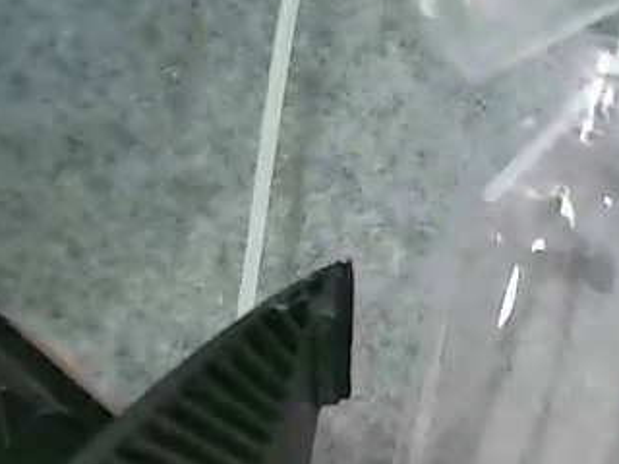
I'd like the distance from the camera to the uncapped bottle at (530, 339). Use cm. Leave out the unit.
17.9
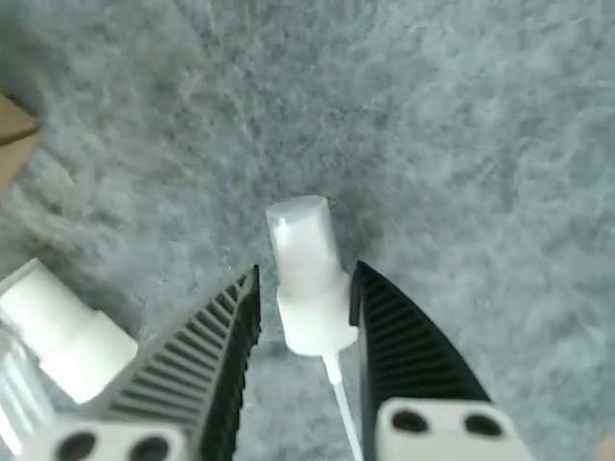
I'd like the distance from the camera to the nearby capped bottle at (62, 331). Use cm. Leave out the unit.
13.8
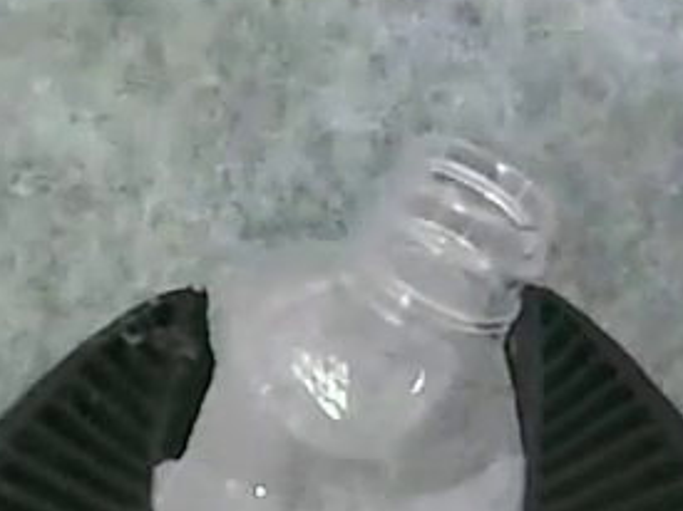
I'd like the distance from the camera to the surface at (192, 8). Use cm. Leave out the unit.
15.8
